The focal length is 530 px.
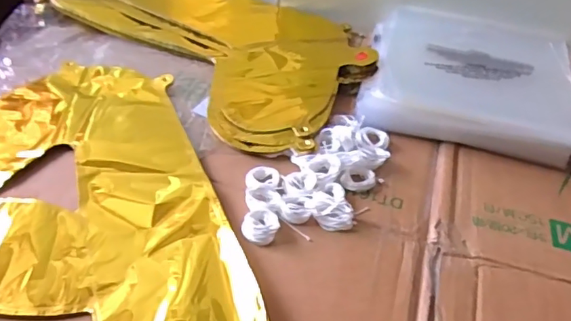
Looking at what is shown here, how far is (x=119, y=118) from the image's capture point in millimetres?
501

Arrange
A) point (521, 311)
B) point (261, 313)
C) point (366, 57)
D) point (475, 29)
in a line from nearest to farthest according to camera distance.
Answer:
point (261, 313) → point (521, 311) → point (366, 57) → point (475, 29)

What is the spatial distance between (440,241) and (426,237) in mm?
12

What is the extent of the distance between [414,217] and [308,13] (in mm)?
356

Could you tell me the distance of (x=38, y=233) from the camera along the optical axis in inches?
15.96

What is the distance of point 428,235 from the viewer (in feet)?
1.418

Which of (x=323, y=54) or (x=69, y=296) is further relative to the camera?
(x=323, y=54)

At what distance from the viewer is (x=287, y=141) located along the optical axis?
1.604ft

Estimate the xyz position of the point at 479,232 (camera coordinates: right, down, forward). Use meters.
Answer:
(0.161, 0.060, 0.436)

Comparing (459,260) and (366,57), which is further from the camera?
(366,57)

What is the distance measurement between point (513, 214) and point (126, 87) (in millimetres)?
392

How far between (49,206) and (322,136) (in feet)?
0.797

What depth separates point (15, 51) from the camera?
1.931ft

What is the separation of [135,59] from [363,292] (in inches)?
14.84

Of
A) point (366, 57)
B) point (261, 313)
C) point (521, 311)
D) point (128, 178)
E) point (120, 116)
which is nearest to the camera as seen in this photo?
point (261, 313)

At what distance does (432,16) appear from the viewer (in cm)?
66.0

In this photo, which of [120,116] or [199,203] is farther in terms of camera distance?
[120,116]

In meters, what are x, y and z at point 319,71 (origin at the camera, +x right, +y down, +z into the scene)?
(0.036, -0.095, 0.567)

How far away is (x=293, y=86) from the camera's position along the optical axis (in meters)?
0.548

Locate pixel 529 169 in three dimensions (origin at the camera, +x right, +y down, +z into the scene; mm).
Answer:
(231, 8, 498)

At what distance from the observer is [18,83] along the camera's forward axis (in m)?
0.550

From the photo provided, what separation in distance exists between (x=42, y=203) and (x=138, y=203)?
0.076 meters

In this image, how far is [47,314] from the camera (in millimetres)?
356
